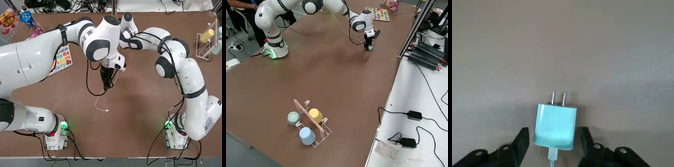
The distance from the fingertips to the charger seen at (555,127) is 0.021 meters.
